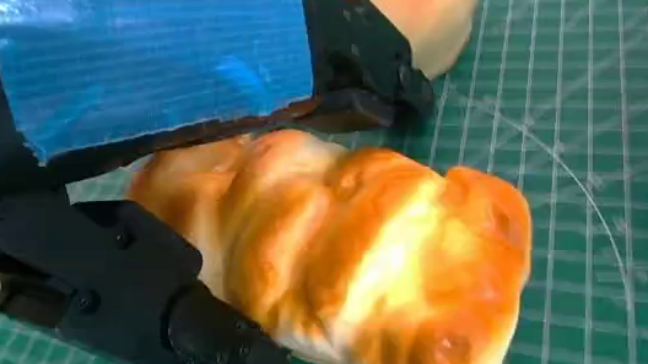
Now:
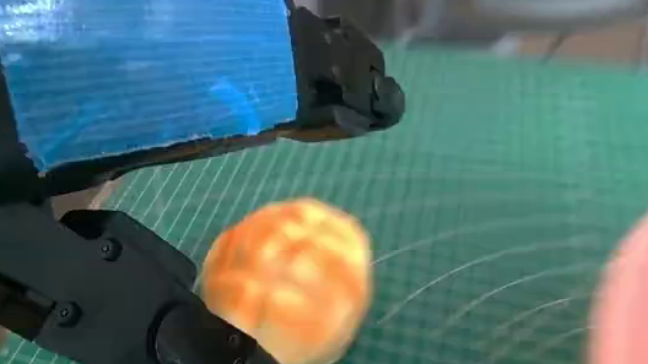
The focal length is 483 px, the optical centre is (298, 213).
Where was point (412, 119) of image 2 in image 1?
out of view
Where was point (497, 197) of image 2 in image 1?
out of view
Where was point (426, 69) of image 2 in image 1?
out of view
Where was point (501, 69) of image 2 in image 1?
out of view
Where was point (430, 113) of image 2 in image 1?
out of view
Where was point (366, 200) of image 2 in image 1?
out of view
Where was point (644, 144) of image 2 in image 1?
out of view
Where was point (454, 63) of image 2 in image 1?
out of view
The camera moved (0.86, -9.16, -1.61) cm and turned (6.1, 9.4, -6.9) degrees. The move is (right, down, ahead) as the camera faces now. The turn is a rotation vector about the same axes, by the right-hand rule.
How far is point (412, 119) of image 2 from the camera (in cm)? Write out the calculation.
Match in image 1: out of view, so can't triangulate
Depth ≈ 30.9 cm
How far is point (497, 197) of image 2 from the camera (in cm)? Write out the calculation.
Match in image 1: out of view, so can't triangulate
Depth ≈ 26.3 cm
